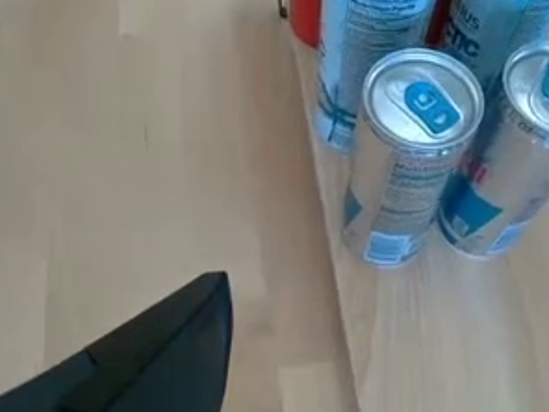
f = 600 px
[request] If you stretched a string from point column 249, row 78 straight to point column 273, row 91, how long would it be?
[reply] about 2.3 centimeters
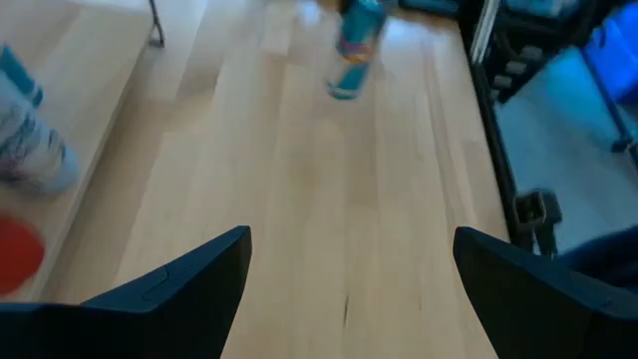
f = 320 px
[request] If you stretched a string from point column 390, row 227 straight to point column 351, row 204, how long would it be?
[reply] about 5.7 centimeters
